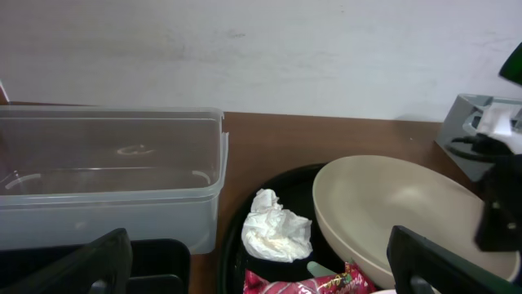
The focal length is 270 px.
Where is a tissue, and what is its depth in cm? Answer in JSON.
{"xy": [276, 229], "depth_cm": 28.9}
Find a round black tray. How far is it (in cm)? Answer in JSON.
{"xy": [290, 184], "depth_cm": 39.2}
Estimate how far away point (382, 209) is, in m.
0.36
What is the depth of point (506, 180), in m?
0.24
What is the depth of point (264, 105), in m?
0.63
